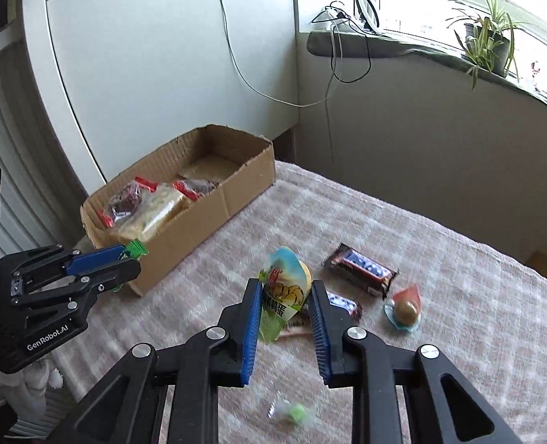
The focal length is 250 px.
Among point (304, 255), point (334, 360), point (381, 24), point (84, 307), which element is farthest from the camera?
point (381, 24)

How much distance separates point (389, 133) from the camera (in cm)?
60.1

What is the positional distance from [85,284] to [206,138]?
0.346m

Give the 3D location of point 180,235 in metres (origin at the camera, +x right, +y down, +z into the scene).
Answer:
(-0.100, 0.015, 0.251)

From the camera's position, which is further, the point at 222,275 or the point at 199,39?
the point at 199,39

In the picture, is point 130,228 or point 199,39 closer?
point 130,228

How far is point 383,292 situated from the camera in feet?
0.695

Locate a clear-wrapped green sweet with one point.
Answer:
[291, 413]

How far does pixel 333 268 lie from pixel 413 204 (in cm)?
59.3

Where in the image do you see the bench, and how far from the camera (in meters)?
[460, 292], 0.207 meters

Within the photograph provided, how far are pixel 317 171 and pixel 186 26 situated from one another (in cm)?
65.5

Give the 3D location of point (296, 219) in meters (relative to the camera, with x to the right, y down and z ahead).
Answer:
(0.029, -0.004, 0.306)

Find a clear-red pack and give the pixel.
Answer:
(405, 309)

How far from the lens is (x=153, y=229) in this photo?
258 mm

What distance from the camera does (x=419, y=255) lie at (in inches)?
9.84

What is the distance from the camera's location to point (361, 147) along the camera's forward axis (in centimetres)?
68.7

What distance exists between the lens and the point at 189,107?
0.429 meters

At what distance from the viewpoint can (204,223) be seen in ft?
0.904

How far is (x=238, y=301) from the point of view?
23.8 cm

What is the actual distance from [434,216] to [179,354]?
804mm
